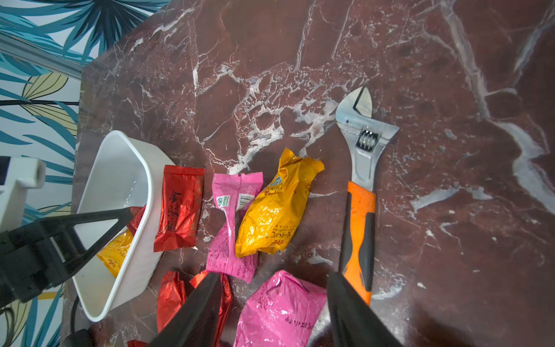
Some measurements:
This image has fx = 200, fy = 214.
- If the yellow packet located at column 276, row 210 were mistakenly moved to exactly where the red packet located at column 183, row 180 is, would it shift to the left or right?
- Left.
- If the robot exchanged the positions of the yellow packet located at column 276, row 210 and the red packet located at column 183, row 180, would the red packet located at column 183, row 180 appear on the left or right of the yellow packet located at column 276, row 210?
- Right.
